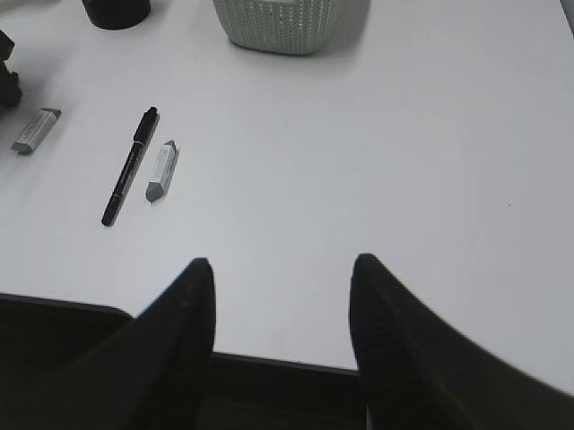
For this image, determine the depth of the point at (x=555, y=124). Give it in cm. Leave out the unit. 44.5
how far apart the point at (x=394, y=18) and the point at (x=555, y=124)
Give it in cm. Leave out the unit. 22.5
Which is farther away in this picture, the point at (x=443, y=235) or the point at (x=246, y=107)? point at (x=246, y=107)
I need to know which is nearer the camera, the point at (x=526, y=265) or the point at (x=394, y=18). point at (x=526, y=265)
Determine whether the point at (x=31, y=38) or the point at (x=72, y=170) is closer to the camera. point at (x=72, y=170)
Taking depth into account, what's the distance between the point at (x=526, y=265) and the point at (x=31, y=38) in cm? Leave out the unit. 58.4
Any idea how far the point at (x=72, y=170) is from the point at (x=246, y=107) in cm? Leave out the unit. 18.0
